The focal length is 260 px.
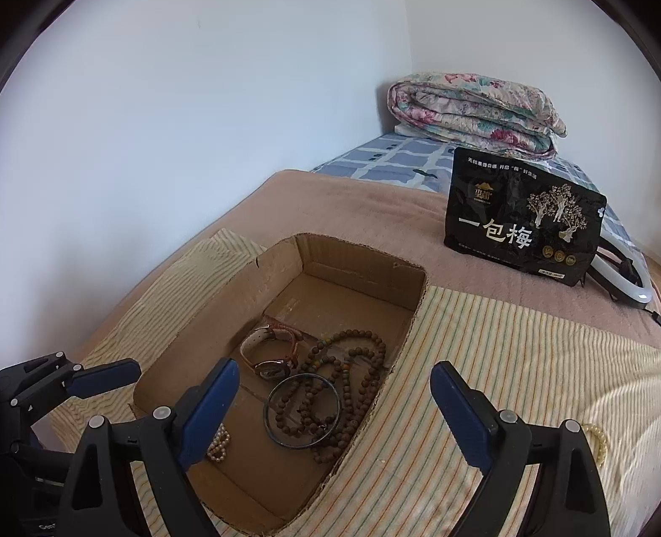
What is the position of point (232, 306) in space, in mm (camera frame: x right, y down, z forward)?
(-102, 38, 255)

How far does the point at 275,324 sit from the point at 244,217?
30.3 centimetres

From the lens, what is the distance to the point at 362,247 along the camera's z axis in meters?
0.27

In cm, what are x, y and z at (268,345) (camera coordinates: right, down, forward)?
(-6.4, 7.8, 25.2)

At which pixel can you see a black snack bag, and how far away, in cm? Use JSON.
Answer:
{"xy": [524, 231], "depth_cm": 27.7}

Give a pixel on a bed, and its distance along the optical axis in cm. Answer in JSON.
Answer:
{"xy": [330, 214], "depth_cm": 45.8}

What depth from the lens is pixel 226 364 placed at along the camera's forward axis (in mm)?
101

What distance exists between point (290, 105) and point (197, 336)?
607 millimetres

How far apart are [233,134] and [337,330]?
467mm

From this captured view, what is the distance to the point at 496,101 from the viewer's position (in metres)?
0.66

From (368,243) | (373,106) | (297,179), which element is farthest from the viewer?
(373,106)

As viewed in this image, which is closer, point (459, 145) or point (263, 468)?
point (263, 468)

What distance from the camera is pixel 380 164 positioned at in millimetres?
693

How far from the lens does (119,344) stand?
27.7 centimetres

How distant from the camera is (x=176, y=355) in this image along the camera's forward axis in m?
0.20

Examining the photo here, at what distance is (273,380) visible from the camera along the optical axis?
22.3cm

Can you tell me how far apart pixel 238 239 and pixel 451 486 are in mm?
438

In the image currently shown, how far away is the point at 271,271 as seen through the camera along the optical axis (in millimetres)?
293

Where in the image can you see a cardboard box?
[411, 315]

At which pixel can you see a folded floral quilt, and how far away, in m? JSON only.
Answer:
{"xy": [474, 113], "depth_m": 0.766}

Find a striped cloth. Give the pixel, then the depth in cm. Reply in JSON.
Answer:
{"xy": [499, 353], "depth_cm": 21.4}

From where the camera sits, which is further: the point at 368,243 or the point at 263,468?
the point at 368,243
